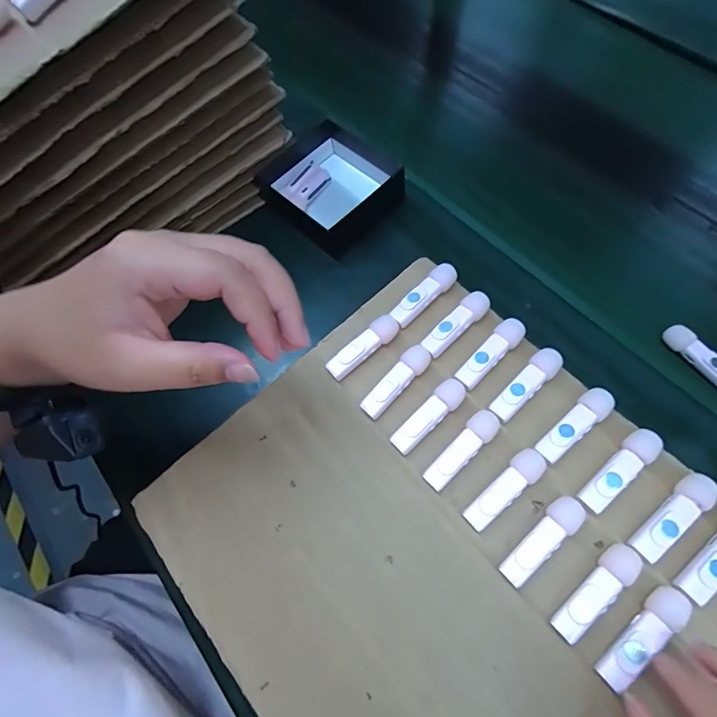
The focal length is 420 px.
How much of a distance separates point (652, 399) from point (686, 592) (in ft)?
0.508

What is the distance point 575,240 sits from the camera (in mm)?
797

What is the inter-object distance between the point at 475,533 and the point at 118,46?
15.63 inches

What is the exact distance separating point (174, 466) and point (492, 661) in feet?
0.799

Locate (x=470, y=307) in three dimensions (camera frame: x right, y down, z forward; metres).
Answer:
(0.086, -0.039, 0.324)

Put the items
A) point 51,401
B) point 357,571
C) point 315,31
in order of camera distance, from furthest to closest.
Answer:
point 315,31, point 357,571, point 51,401

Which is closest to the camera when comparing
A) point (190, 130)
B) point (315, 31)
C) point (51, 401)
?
point (51, 401)

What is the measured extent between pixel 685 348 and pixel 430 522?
10.47 inches

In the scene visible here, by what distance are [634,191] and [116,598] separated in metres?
0.904

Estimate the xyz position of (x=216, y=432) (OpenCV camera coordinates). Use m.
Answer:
(-0.106, 0.055, 0.320)

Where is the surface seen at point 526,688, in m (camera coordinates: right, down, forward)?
(0.097, 0.190, 0.248)

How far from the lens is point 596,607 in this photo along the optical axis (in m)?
0.245

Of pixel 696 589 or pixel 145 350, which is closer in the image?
pixel 145 350

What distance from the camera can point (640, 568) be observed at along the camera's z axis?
0.822 ft

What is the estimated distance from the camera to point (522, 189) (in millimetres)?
796

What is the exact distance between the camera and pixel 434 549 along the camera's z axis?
0.276 meters

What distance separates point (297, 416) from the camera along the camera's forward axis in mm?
322

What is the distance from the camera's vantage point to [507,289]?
0.398 m

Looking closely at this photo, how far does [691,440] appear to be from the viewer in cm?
33.3

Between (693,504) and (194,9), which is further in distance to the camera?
(194,9)

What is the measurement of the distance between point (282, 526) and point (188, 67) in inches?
13.54

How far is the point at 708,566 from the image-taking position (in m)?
0.246
